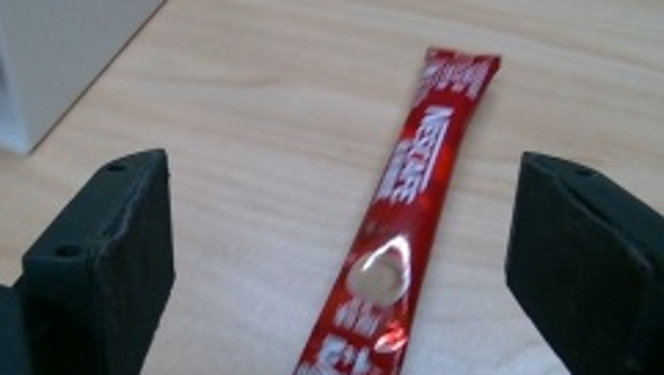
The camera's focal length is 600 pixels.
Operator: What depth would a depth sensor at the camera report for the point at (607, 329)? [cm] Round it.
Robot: 8 centimeters.
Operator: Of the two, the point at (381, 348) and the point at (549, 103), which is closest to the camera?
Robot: The point at (381, 348).
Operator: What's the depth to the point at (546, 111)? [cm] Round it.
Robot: 22 centimeters.
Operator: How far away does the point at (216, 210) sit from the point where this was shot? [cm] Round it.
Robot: 19 centimeters.
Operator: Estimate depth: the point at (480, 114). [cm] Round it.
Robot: 22 centimeters.
